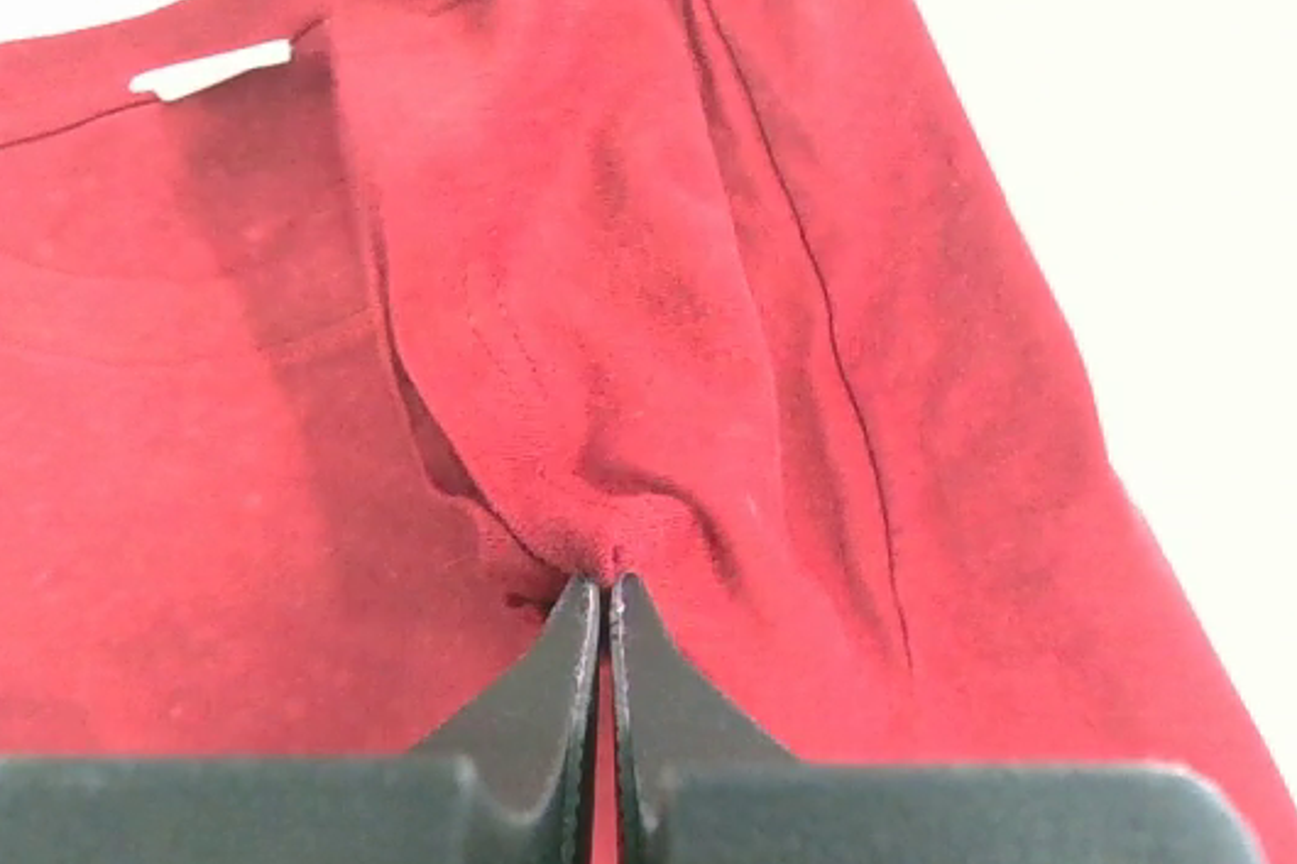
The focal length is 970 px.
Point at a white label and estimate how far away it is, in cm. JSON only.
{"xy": [182, 79], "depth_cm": 22.7}
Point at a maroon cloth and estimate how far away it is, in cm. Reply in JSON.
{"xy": [248, 397], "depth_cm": 22.0}
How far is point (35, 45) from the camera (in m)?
0.226
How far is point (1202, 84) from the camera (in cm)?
24.9
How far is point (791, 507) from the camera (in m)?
0.221
